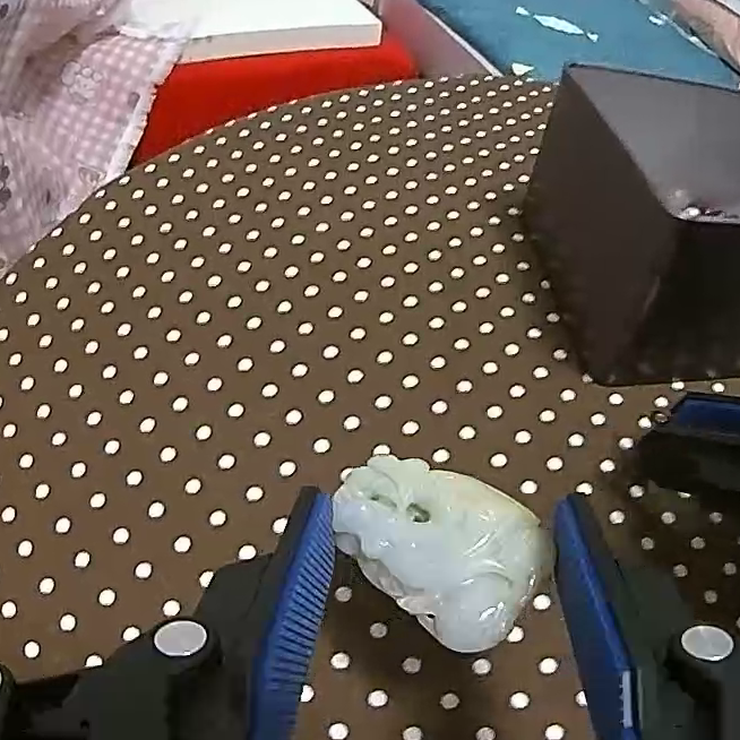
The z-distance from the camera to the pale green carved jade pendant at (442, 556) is 11.5 cm.
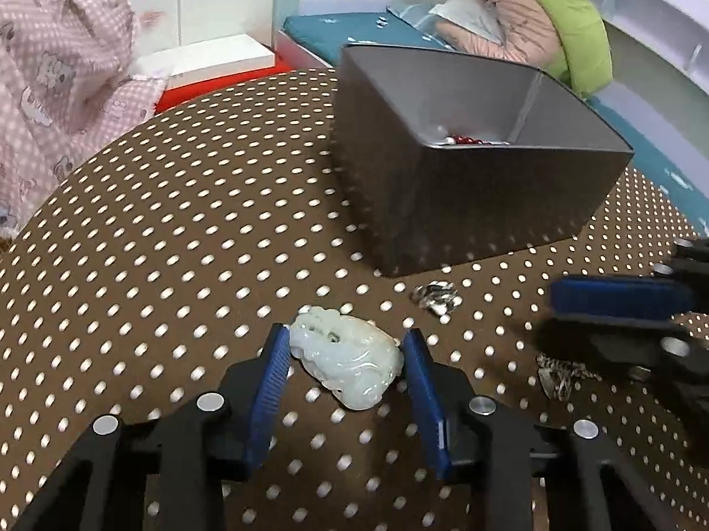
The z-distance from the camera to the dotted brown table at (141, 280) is 13.6 cm.
